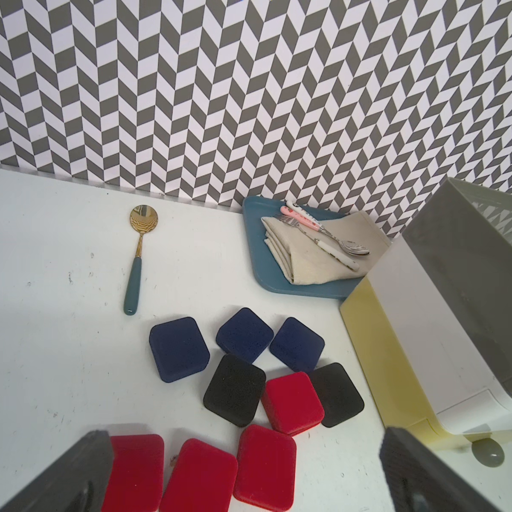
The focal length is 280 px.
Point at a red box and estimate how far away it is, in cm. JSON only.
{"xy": [294, 409], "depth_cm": 31.3}
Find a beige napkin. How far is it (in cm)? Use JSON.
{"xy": [308, 265], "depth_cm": 45.0}
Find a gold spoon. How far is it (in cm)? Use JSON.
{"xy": [144, 217], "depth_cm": 45.8}
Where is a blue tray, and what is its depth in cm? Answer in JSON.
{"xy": [257, 207], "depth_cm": 53.7}
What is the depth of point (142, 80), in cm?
38.4
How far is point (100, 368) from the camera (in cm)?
30.4
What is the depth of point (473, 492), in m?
0.07
